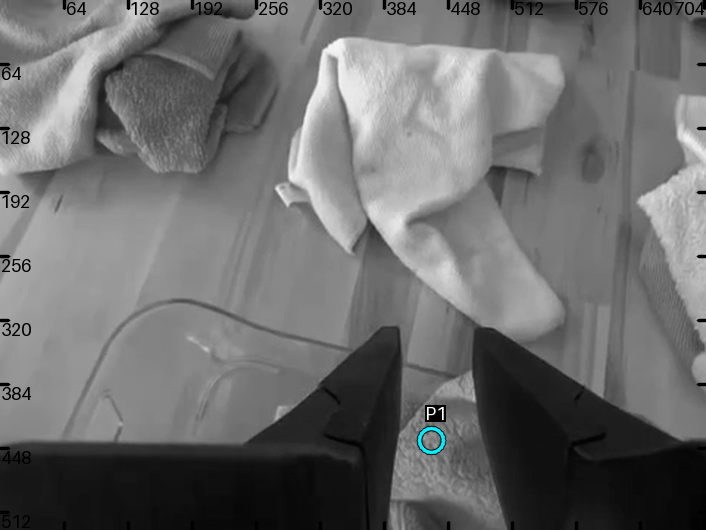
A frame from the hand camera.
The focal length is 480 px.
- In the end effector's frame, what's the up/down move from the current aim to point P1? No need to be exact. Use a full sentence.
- In the wrist view, the vertical jog that puts the tool tip in line with point P1 is 10 centimeters down.
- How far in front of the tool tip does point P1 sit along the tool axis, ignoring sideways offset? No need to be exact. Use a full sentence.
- The approach-axis offset between the TCP and point P1 is 10 centimeters.
